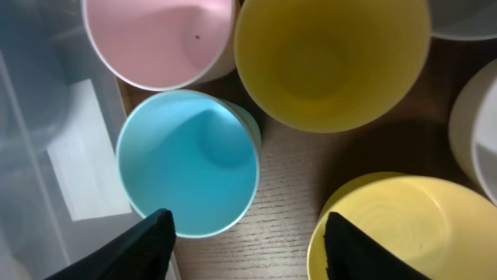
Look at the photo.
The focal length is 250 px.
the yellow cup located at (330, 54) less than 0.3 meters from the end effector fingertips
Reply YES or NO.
YES
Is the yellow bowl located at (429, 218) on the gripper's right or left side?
Right
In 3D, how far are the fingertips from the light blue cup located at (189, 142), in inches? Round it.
4 inches
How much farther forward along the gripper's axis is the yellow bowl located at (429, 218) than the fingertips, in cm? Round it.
7 centimeters
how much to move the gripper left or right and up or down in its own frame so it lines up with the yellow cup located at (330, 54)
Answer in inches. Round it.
Right: 2 inches, up: 2 inches
